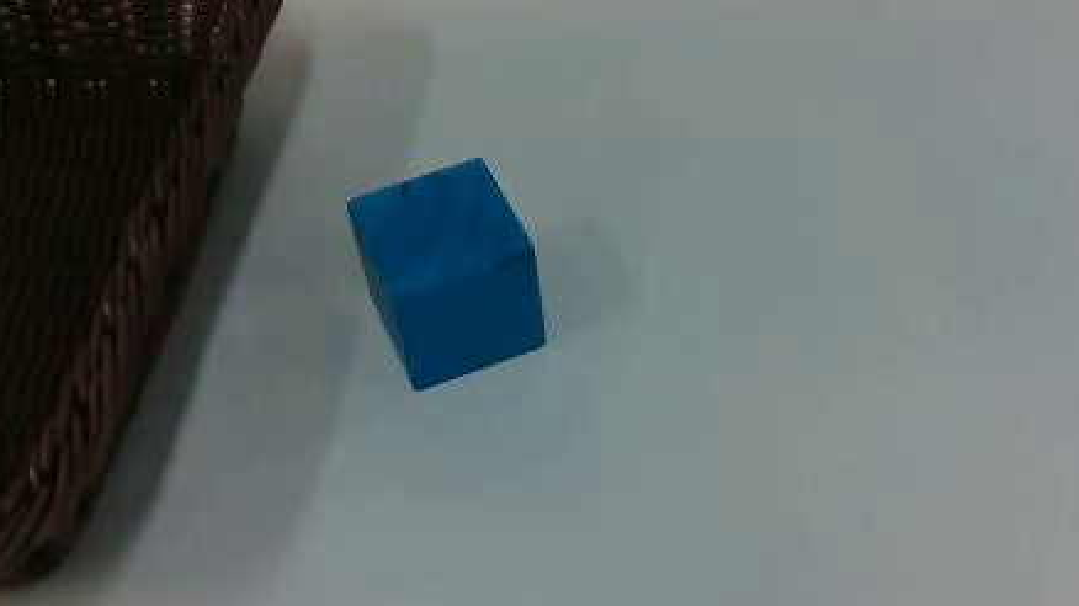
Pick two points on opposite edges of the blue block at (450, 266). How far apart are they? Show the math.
True size ≈ 6.6 cm
Edge pixels: (421, 178), (483, 365)
Size in the image = sqrt((483 - 421)^2 + (365 - 178)^2) = 197 px
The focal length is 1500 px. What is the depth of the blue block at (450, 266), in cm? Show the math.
Depth = focal length * true size / size in the image = 1500 * 6.6 / 197 = 50.3 cm
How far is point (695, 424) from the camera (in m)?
0.493
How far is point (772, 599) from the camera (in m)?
0.448
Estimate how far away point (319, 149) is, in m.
0.594
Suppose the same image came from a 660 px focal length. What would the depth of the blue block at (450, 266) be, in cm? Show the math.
Depth = focal length * true size / size in the image = 660 * 6.6 / 197 = 22.1 cm
